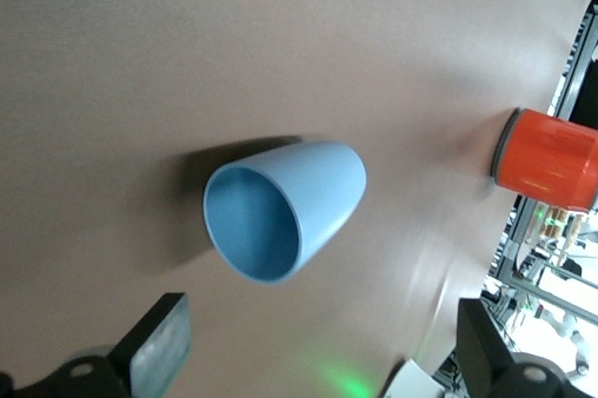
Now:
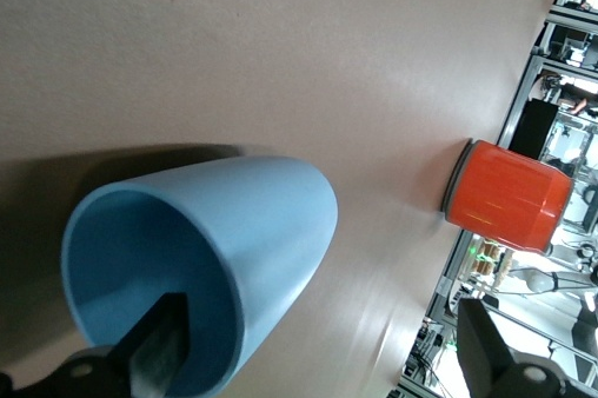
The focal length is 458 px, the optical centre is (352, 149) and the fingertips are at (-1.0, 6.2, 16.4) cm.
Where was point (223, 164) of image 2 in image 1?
[289, 149]
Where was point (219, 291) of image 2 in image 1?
[289, 229]
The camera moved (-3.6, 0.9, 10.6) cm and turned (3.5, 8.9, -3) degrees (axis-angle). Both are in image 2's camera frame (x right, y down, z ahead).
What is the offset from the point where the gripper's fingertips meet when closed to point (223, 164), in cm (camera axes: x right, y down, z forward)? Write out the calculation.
In image 1: (289, 149)
Lens distortion: small, but the parallax is too slight for a reliable depth
Depth ≈ 18.5 cm
Right of the camera = (x - centre x) × depth / focal length = (223 - 352) × 18.5 / 458 = -5.2 cm
Down from the camera = (y - centre y) × depth / focal length = (164 - 149) × 18.5 / 458 = 0.6 cm
Offset = (right, down, depth) - fingertips = (-5.2, 0.6, 18.5) - (-1.0, 6.2, 16.4) = (-4.2, -5.6, 2.1) cm
Is that point where the fingertips would close? no
